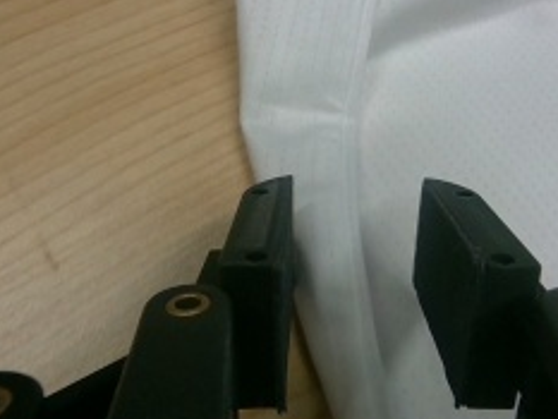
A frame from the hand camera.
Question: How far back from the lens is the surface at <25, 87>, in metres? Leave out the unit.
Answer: 0.134

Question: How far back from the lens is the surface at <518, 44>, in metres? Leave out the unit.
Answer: 0.151

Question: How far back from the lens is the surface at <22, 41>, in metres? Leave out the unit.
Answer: 0.140

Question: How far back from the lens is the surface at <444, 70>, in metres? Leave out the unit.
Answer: 0.144

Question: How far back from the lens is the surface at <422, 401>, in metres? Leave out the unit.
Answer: 0.089

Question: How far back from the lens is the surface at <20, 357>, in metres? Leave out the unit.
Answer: 0.105

